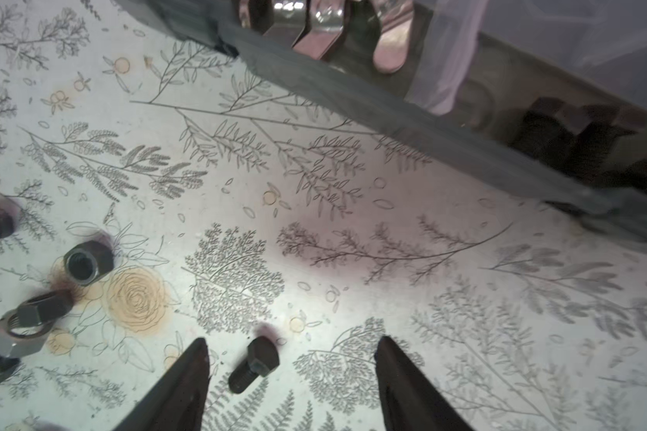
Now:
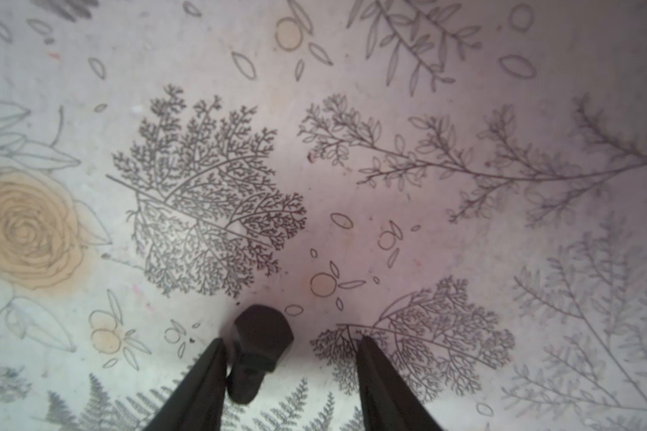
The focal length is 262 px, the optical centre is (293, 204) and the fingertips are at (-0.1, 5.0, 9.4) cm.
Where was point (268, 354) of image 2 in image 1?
[263, 364]
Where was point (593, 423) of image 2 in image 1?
[499, 426]
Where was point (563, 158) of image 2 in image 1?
[421, 246]
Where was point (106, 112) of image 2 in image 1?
[183, 237]
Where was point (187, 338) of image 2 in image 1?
[219, 361]
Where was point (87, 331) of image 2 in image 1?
[162, 358]
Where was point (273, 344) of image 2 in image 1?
[269, 359]
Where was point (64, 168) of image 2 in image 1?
[160, 264]
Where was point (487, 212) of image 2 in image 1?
[385, 277]
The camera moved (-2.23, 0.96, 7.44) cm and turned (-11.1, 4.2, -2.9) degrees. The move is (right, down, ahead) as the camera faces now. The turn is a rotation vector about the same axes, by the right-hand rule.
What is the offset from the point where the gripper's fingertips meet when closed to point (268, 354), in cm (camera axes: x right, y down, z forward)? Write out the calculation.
In image 1: (263, 364)
Lens distortion: small, but non-square pixels can throw off triangulation
Estimated depth ~ 7.8 cm
Right of the camera ~ -0.7 cm
Down from the camera ~ 4.2 cm
Offset = (right, down, depth) - fingertips = (-0.7, 4.2, 7.8) - (-0.1, 5.0, 9.4) = (-0.6, -0.8, -1.6) cm
Would closing now pinch that exact spot? maybe
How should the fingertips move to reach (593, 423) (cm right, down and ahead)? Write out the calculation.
In image 1: (499, 426)
Lens distortion: small
Corrected for the turn = (499, 426) rotated by (11.1, -4.2, 2.9) degrees = (438, 350)
Parallax in x = 438 - 593 = -155 px
Pixels from centre = 438 - 293 = 145 px
Depth = (focal length * move right - pixels from centre * move ahead) / parallax = (262 * (-2.23) - 145 * 7.44) / (-155) = (-584.26 - 1078.8) / (-155) = -1663.06 / (-155) = 10.7 cm
Right of the camera ~ 12.3 cm
Down from the camera ~ 8.4 cm
Offset = (right, down, depth) - fingertips = (12.3, 8.4, 10.7) - (-0.1, 5.0, 9.4) = (12.4, 3.4, 1.3) cm
Would closing now pinch that exact spot? no
